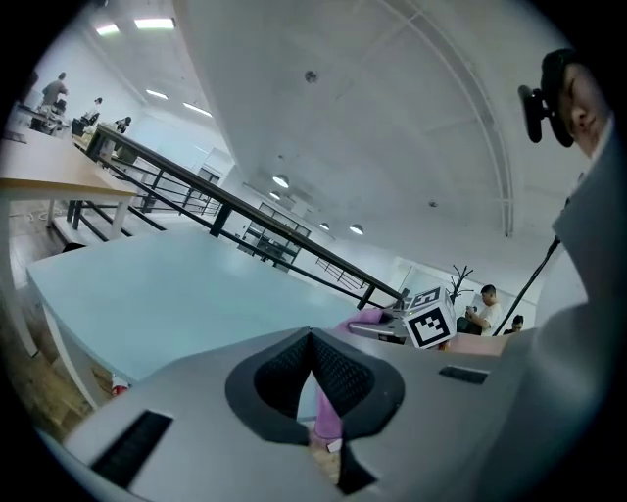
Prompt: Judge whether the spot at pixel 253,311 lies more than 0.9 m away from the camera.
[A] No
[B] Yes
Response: [A]

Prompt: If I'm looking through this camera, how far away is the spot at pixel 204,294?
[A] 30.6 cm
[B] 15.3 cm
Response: [A]

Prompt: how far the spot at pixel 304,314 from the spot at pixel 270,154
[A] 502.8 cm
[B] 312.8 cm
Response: [A]

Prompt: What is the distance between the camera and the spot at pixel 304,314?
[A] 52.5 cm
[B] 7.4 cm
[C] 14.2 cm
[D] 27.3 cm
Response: [A]

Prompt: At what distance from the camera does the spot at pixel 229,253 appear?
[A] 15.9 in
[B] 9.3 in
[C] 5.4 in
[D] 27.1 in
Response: [D]

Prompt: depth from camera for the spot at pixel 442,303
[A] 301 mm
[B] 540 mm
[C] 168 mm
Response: [C]

